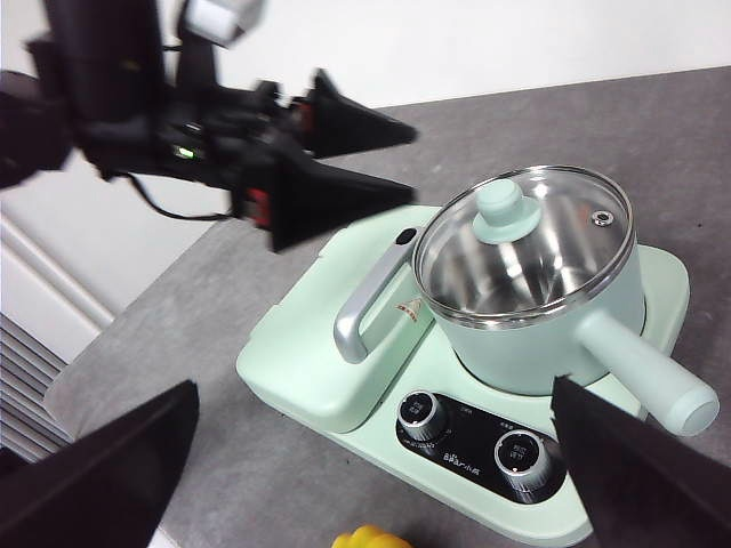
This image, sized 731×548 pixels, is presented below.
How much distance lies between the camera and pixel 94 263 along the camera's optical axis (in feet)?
4.546

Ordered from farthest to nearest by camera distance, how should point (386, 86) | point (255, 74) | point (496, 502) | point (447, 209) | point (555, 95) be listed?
point (255, 74), point (386, 86), point (555, 95), point (447, 209), point (496, 502)

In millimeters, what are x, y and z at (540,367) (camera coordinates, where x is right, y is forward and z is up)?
(113, 351, -65)

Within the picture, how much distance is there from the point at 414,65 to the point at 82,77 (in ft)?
2.391

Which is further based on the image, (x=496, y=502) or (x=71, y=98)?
(x=496, y=502)

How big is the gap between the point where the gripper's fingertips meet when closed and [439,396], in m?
0.299

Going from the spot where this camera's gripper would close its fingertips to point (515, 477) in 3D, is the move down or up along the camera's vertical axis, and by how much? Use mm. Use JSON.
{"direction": "down", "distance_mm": 100}

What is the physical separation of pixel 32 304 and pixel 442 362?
1262 millimetres

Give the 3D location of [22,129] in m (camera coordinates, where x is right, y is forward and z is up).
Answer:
(-0.194, 0.284, 0.079)

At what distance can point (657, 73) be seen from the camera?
692mm

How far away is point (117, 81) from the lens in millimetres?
277

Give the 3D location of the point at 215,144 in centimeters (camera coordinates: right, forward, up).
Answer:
(-9.3, 30.2, 7.5)

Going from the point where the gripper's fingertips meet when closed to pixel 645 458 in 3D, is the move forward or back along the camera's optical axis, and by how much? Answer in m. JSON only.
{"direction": "back", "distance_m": 0.038}

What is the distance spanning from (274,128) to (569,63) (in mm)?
607

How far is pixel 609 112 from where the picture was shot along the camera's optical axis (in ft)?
2.227

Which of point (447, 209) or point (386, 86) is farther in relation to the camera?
point (386, 86)

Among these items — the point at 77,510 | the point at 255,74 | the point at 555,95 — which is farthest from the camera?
the point at 255,74

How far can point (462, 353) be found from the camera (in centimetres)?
39.7

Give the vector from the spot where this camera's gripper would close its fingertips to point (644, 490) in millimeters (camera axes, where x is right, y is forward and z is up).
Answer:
(44, -36, -7)

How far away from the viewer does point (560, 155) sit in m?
0.661

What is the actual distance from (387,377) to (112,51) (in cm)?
30.2

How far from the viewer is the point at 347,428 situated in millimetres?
424

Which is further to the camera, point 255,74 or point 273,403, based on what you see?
point 255,74

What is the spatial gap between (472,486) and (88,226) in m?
1.328

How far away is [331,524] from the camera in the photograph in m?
0.439

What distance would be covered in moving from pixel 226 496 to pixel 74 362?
0.475 metres

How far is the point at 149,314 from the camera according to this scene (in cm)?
84.0
